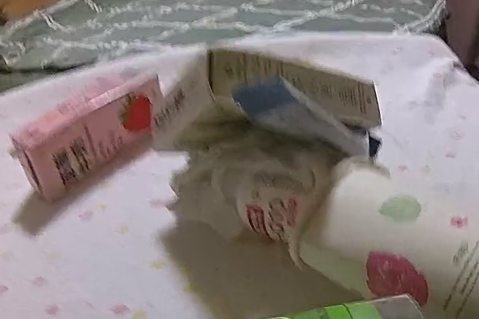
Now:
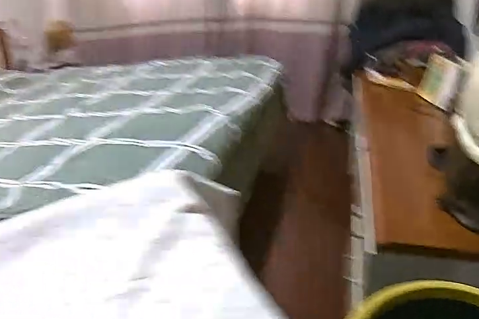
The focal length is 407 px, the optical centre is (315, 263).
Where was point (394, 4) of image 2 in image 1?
out of view
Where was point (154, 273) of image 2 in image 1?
[447, 97]
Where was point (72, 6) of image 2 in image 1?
out of view
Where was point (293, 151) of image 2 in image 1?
hidden
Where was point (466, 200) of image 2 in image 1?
out of view
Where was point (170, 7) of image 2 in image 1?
out of view
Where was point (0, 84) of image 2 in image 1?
out of view
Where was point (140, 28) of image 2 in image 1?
out of view
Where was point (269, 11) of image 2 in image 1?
out of view
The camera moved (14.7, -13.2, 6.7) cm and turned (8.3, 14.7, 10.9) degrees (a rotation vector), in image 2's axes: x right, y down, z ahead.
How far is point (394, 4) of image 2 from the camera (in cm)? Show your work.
In image 1: out of view, so can't triangulate
Depth by eye ≈ 220.8 cm
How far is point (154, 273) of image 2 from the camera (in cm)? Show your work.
In image 1: (447, 97)
Lens distortion: too large to triangulate
Depth by eye ≈ 34.2 cm
